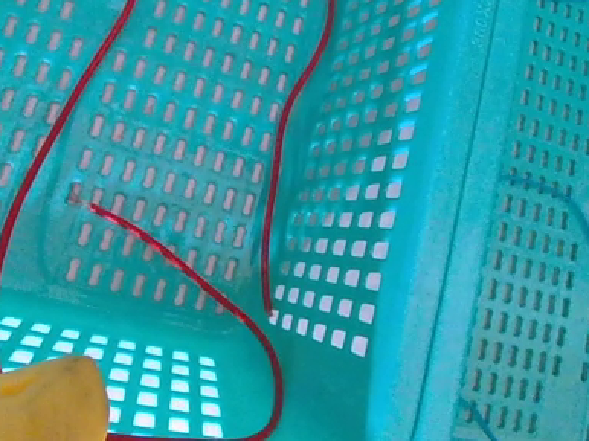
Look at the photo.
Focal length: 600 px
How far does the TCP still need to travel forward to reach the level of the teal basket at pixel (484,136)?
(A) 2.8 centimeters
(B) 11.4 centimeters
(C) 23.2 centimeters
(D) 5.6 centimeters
(B)
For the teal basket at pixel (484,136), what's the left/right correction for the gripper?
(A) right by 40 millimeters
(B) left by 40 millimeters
(A)
